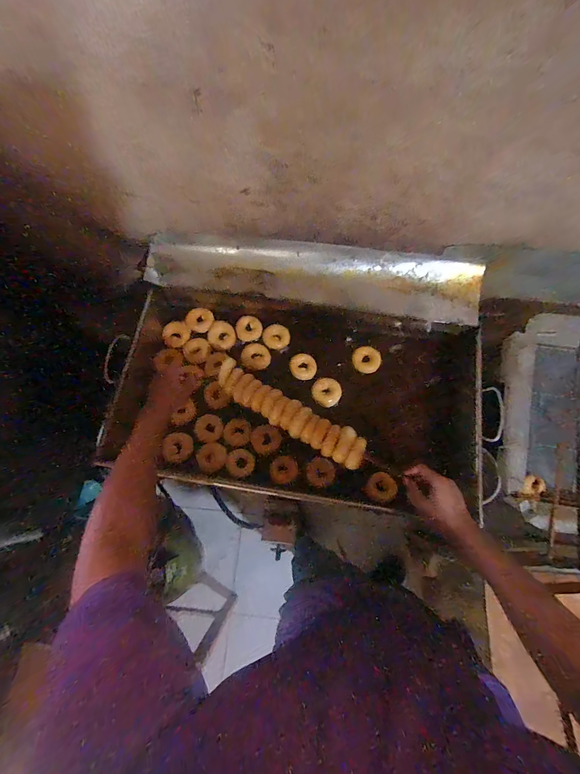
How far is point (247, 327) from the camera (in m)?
0.911
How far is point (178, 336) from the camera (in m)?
0.879
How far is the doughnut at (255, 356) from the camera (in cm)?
90.3
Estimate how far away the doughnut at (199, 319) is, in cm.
91.7
